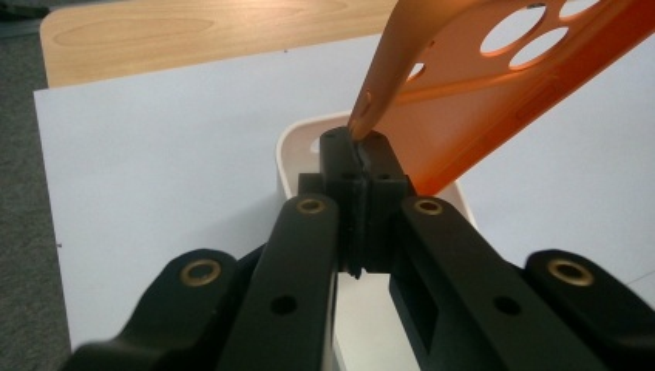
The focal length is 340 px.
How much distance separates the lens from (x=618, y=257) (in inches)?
11.89

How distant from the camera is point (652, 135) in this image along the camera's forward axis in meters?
0.357

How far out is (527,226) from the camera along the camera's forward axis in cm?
29.5

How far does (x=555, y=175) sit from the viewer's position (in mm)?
318

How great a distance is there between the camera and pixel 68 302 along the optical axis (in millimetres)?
218

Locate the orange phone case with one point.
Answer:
(495, 93)

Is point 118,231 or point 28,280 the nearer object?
point 118,231

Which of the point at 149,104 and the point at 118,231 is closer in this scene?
the point at 118,231

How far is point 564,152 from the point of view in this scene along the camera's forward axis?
328 millimetres

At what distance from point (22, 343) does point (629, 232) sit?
1.110 m

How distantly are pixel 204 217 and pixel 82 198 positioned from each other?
8.5 centimetres

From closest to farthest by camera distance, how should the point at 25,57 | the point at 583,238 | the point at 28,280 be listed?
the point at 583,238
the point at 28,280
the point at 25,57

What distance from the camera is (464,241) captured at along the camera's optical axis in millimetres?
68

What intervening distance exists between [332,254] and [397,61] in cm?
5.3

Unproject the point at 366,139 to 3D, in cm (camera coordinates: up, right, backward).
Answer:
(1.5, 1.4, -11.4)

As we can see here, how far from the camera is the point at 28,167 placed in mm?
869

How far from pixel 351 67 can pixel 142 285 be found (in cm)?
24.7

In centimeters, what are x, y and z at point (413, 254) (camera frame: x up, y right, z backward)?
(-1.5, 1.9, -7.3)
